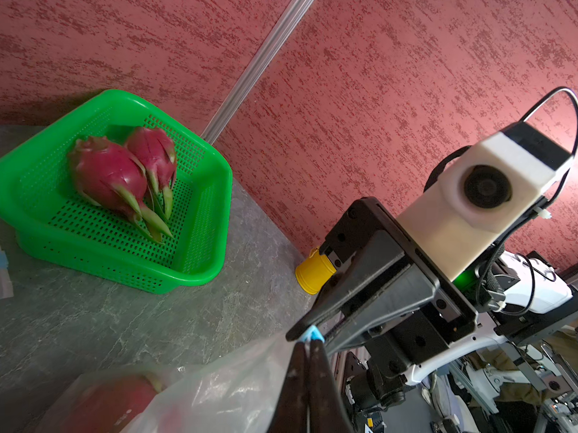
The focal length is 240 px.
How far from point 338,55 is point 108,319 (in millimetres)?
754

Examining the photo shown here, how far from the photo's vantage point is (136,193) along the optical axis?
0.414m

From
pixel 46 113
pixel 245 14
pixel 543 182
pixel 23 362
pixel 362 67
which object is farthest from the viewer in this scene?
pixel 362 67

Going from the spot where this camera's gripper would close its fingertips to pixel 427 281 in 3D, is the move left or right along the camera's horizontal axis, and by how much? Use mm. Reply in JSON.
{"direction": "right", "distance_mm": 69}

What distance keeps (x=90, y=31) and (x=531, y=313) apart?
801 millimetres

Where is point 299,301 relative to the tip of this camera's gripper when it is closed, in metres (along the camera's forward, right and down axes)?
(0.550, 0.023, 0.160)

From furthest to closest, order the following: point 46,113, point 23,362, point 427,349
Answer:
point 46,113 > point 23,362 > point 427,349

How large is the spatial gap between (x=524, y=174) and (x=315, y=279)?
60.8 cm

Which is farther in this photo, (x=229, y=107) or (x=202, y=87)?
(x=229, y=107)

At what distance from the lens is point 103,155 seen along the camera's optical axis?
0.383 m

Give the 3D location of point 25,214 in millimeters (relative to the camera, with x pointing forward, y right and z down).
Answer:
(269, -264, -2)

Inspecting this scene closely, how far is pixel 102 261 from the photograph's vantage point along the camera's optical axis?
324 millimetres

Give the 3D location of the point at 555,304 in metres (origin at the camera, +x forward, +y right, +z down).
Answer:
(0.330, 0.398, 0.123)

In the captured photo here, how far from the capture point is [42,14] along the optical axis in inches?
13.65

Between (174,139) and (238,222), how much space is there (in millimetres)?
240

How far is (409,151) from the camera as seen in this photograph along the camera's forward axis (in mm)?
673

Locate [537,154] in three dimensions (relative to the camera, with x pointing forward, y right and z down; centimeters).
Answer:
(9.6, 10.8, -2.5)

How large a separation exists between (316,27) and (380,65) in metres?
0.209

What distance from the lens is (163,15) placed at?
0.453 m

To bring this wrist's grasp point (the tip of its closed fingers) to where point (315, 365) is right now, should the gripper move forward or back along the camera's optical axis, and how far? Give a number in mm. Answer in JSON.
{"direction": "back", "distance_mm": 17}

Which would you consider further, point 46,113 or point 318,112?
point 318,112

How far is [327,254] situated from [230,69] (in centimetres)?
67.5

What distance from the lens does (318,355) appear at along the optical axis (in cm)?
8.3

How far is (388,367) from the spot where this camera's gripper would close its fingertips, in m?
0.098

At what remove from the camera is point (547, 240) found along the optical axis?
61.0 cm

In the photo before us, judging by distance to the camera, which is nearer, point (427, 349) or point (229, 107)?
point (427, 349)

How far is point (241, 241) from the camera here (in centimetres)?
63.0
